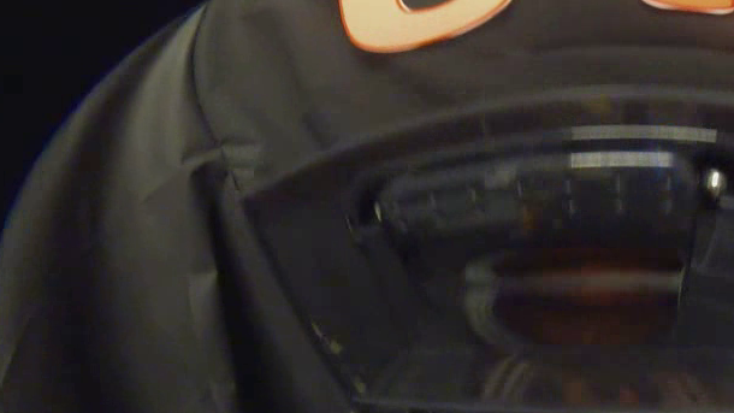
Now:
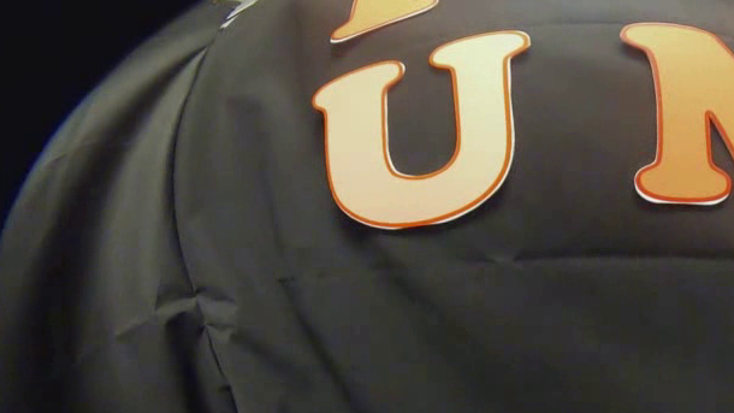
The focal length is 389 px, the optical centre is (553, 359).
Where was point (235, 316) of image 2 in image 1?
[258, 154]
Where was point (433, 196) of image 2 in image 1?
[444, 19]
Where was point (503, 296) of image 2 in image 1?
[522, 86]
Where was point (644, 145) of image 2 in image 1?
out of view
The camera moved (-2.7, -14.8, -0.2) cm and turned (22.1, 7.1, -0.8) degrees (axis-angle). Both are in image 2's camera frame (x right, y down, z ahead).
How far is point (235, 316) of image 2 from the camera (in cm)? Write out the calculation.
Match in image 1: (258, 154)
Lens distortion: too large to triangulate
Depth ≈ 50.1 cm
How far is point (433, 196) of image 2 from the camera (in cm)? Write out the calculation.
Match in image 1: (444, 19)
Lens distortion: too large to triangulate
Depth ≈ 46.0 cm
